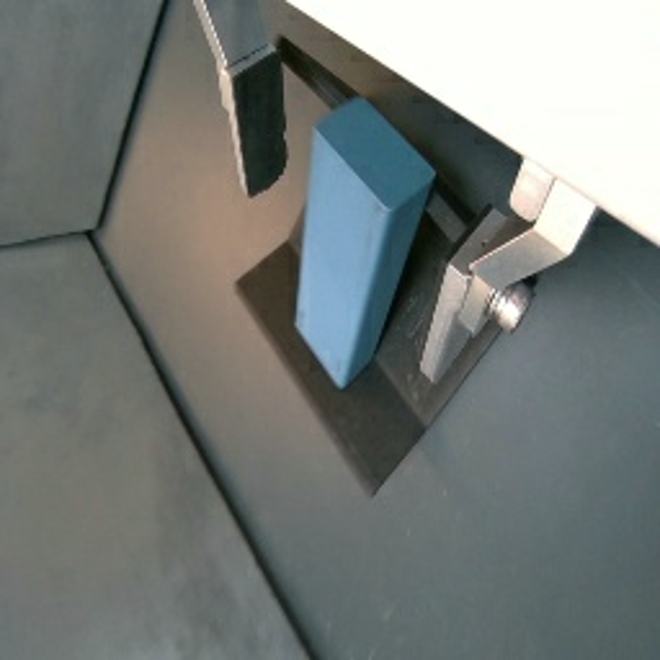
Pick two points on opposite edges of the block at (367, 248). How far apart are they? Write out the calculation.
True size ≈ 4.3 cm
Opposite edges: (306, 228), (404, 261)
Size in the image = √((404 - 306)² + (261 - 228)²) = 103 px
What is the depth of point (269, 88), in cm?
13.8
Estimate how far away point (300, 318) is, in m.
0.219
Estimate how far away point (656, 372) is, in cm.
16.5
